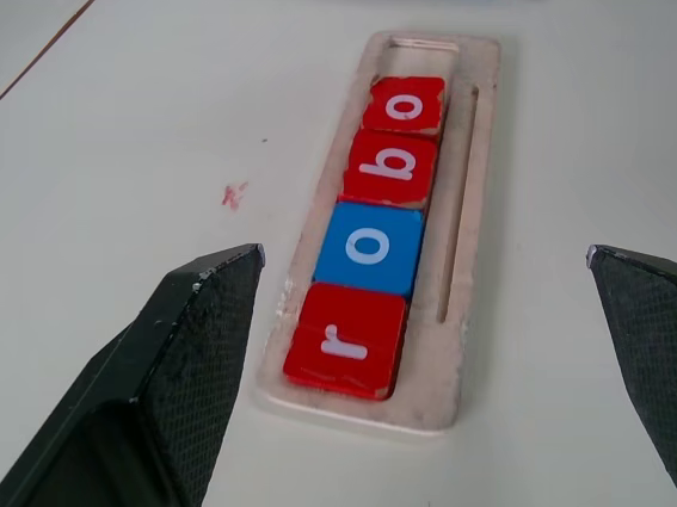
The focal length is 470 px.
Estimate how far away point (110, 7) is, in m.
0.24
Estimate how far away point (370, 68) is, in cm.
20.3
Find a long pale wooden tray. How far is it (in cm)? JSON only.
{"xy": [467, 236], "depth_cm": 15.9}
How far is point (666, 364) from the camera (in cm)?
7.6
